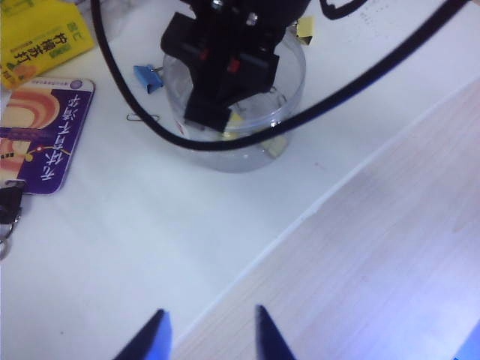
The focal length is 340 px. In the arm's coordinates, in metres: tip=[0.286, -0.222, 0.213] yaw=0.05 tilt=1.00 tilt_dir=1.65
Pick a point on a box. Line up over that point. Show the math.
Box: pixel (226, 157)
Going straight down, the gripper lands at: (242, 348)
Gap right in the image ≈ -0.014 m
Gap up in the image ≈ 0.135 m
Image right, in the arm's axes = (cos(yaw), sin(yaw)) = (cos(0.05), sin(0.05)) = (0.999, 0.050)
Image up, in the arm's axes = (-sin(yaw), cos(yaw)) = (-0.050, 0.999)
Move = gap right × image right + gap up × image up = -0.014 × (0.999, 0.050) + 0.135 × (-0.050, 0.999) = (-0.021, 0.134) m
Goal = tip + move = (0.286, -0.222) + (-0.021, 0.134) = (0.265, -0.088) m
Length of the move = √((-0.021)² + 0.134²) = 0.136 m
Lined up before the move (within 0.02 m)? 0.136 ≥ 0.02, so no
